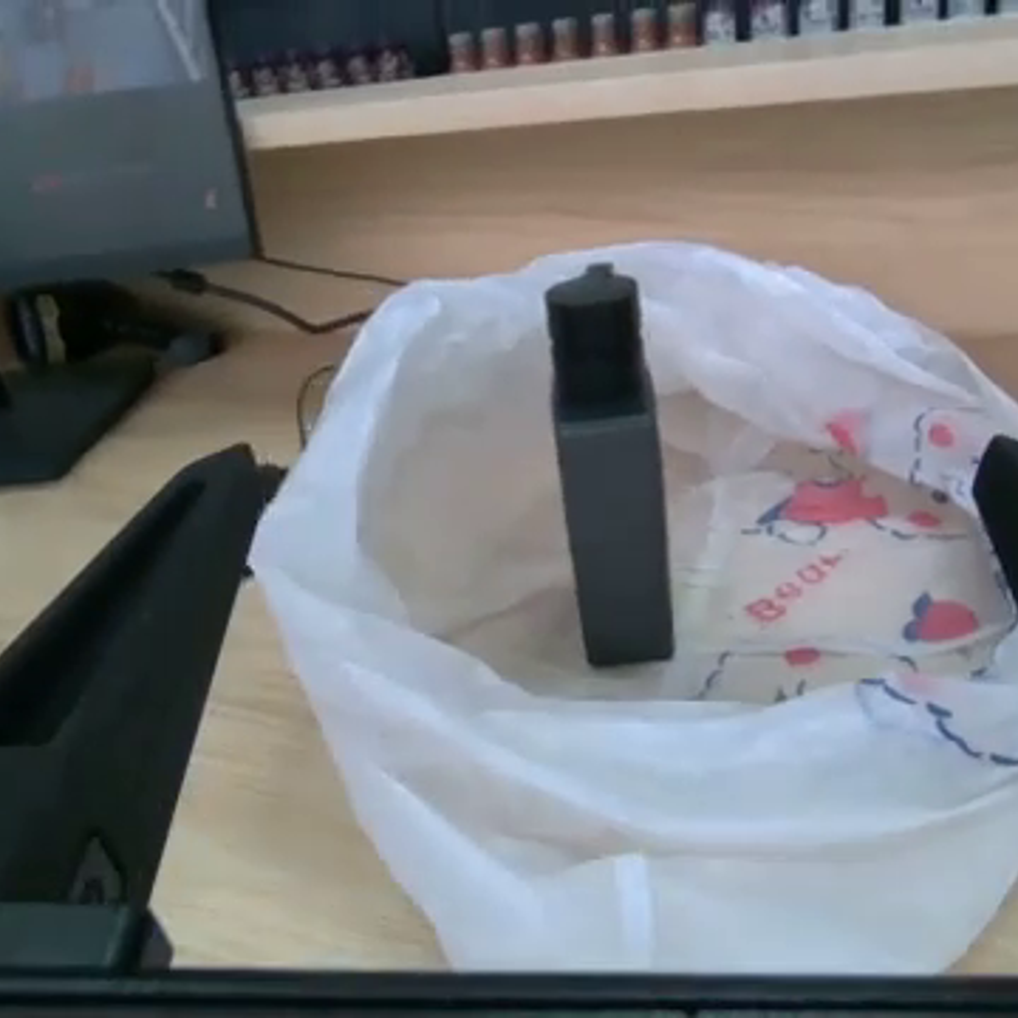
Along its longest axis, the dark bottle measures 14.4 centimetres.
To fit around the dark bottle, the fingers should spread 3.4 centimetres.
Between the bag and the dark bottle, the one closer to the camera is the bag.
Between the bag and the dark bottle, the distance is 11.4 centimetres.
